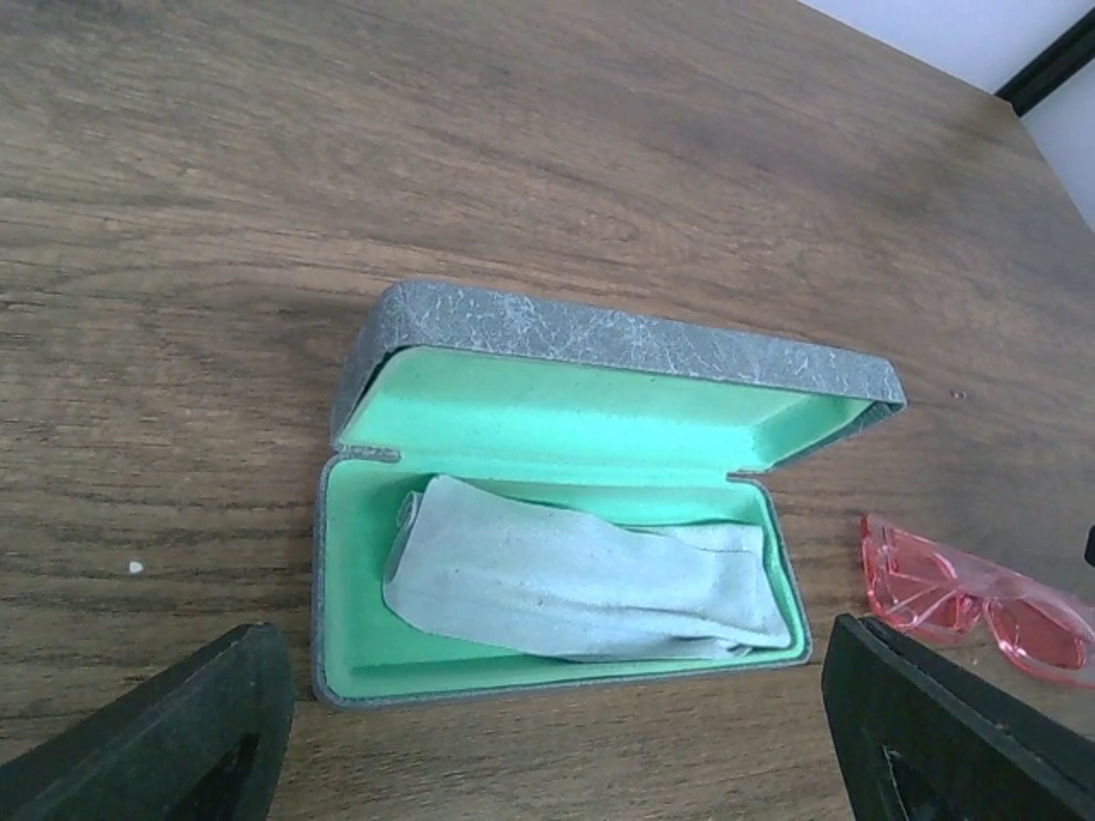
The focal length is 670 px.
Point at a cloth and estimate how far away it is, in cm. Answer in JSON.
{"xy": [534, 580], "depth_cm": 20.2}
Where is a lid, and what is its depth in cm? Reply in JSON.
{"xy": [462, 372], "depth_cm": 17.7}
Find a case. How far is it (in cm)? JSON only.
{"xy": [613, 414], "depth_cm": 22.0}
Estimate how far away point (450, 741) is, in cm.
17.9
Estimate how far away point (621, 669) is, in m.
0.196
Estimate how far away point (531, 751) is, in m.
0.187
